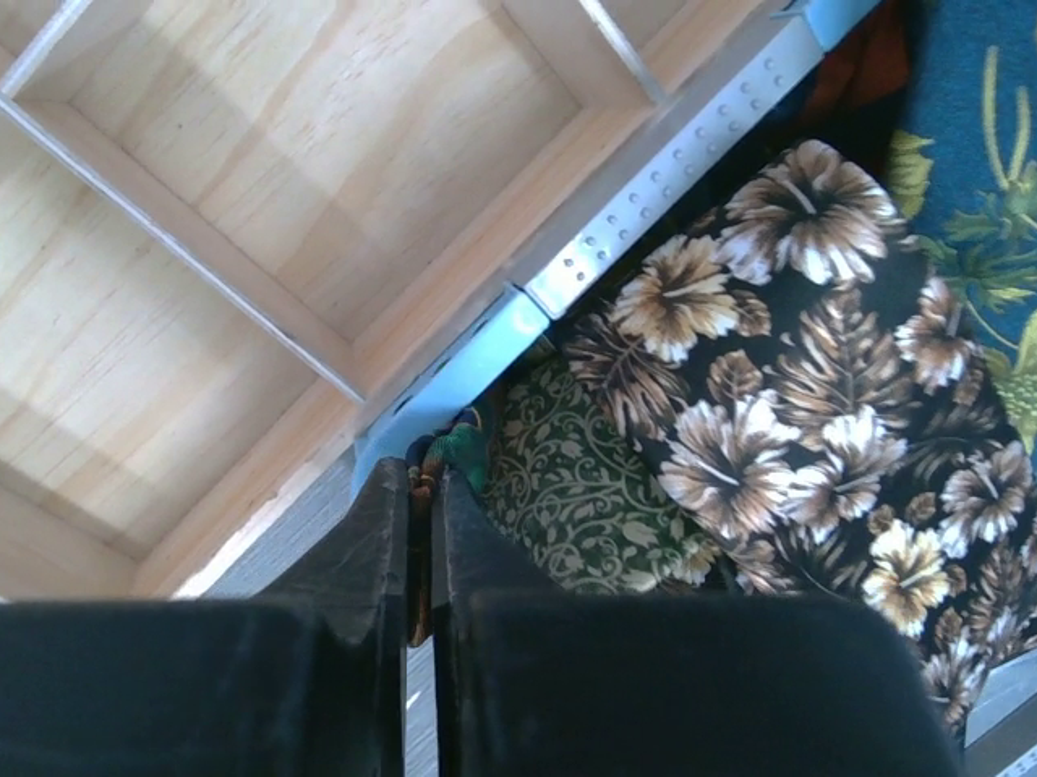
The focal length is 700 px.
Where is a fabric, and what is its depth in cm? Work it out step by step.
Position in the image: (776, 363)
Endpoints: (725, 553), (983, 351)
Apparent size = sqrt((983 - 725)^2 + (553 - 351)^2) = 328 px
Physical size ≈ 6.4 cm
Depth = focal length * physical size / apparent size = 700 * 6.4 / 328 = 13.7 cm
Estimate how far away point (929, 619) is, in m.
0.167
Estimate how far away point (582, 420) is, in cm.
17.8
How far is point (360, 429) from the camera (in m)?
0.169
